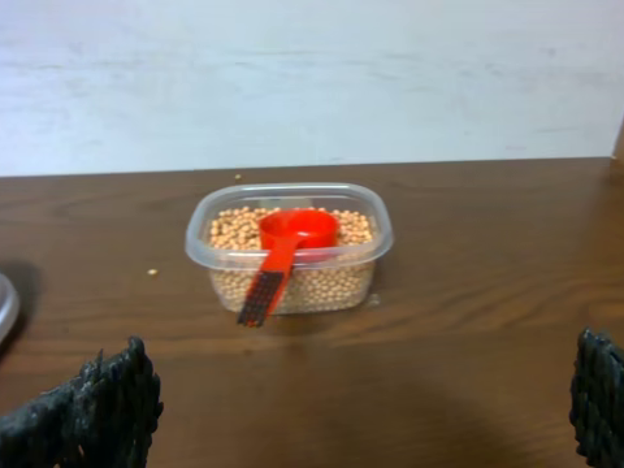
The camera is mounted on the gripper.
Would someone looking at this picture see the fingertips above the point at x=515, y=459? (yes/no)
Yes
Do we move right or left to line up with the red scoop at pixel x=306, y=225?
Left
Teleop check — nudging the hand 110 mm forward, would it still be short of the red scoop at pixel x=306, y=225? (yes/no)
Yes
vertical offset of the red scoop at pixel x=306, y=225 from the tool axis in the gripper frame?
71 mm down
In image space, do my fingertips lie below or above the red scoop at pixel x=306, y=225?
Below
